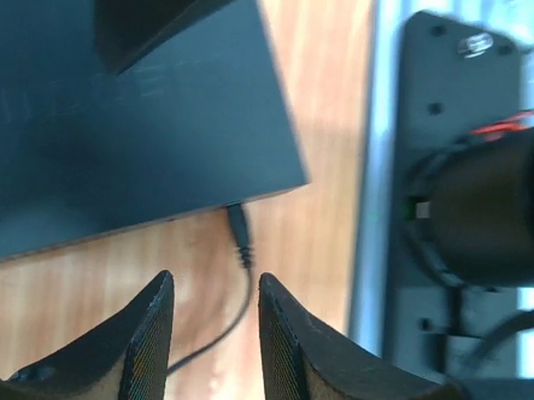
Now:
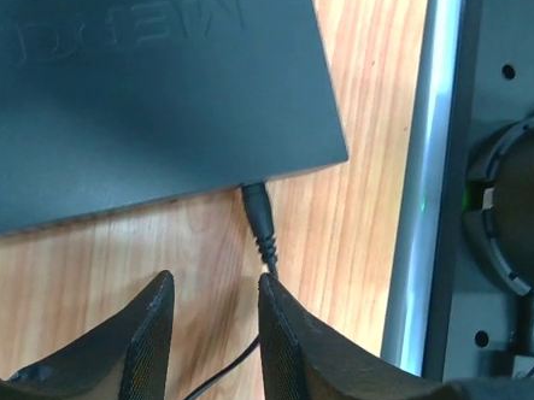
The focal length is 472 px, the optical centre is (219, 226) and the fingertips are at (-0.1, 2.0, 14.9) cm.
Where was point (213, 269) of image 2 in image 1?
[205, 274]
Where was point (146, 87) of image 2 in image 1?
[148, 131]
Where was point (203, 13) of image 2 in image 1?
[191, 73]
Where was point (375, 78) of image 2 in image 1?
[329, 118]
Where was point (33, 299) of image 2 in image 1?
[59, 303]
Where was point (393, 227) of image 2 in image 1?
[349, 236]
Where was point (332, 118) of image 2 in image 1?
[297, 150]
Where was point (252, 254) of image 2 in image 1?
[235, 260]
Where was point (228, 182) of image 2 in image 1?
[214, 203]
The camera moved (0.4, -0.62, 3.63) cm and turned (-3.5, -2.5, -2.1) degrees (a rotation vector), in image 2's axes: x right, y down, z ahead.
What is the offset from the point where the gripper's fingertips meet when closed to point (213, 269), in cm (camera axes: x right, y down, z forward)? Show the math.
Match in image 1: (205, 274)
Lens distortion: small
With the camera's turn undone = (205, 274) rotated by (3.5, 2.5, 2.1) degrees = (224, 245)
Disparity in y = 245 − 269 = -24 px
Pixels from centre = 245 − 226 = 19 px
Depth = (focal length × move down − pixels from centre × move ahead) / disparity = (472 × (-0.62) − 19 × 3.63) / (-24) = (-292.64 − 68.97) / (-24) = -361.61 / (-24) = 15.1 cm
Right of the camera = (x − centre x) × depth / focal length = (213 − 219) × 15.1 / 472 = -0.2 cm
Down from the camera = (y − centre y) × depth / focal length = (269 − 226) × 15.1 / 472 = 1.4 cm
From the fingertips = (right, down, depth) − fingertips = (-0.2, 1.4, 15.1) − (-0.1, 2.0, 14.9) = (-0.1, -0.6, 0.2) cm
Between the fingers? maybe
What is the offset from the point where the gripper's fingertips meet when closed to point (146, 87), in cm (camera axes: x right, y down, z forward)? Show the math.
Match in image 1: (148, 131)
Lens distortion: small
With the camera's turn undone = (148, 131) rotated by (3.5, 2.5, 2.1) degrees = (172, 99)
Disparity in x = 172 − 146 = 26 px
Pixels from centre = 172 − 219 = -47 px
Depth = (focal length × move right − pixels from centre × move ahead) / disparity = (472 × 0.4 − (-47) × 3.63) / 26 = (188.8 − (-170.61)) / 26 = 359.41 / 26 = 13.8 cm
Right of the camera = (x − centre x) × depth / focal length = (146 − 219) × 13.8 / 472 = -2.1 cm
Down from the camera = (y − centre y) × depth / focal length = (87 − 226) × 13.8 / 472 = -4.1 cm
From the fingertips = (right, down, depth) − fingertips = (-2.1, -4.1, 13.8) − (-0.1, 2.0, 14.9) = (-2.0, -6.1, -1.1) cm
Between the fingers? no
